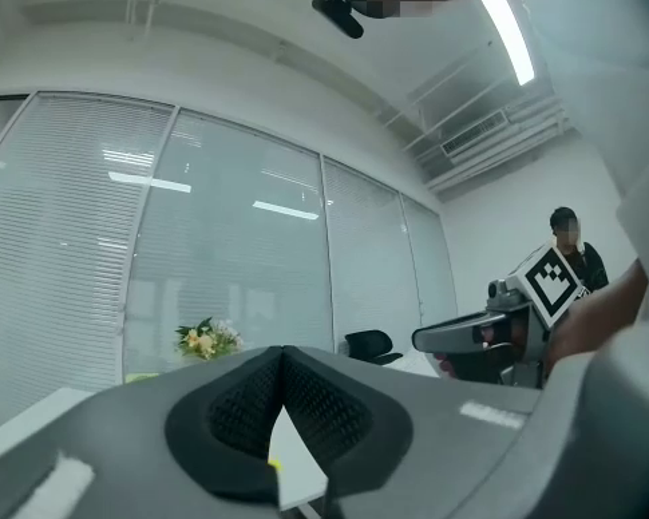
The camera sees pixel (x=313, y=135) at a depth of 1.55 meters.
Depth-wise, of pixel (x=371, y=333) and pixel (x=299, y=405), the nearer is pixel (x=299, y=405).
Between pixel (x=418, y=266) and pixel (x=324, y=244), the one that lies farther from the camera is pixel (x=418, y=266).
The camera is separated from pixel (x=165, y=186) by 0.77 meters.
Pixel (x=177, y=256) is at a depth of 0.76 meters.
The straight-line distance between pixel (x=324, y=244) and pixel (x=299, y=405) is 1.23 meters.
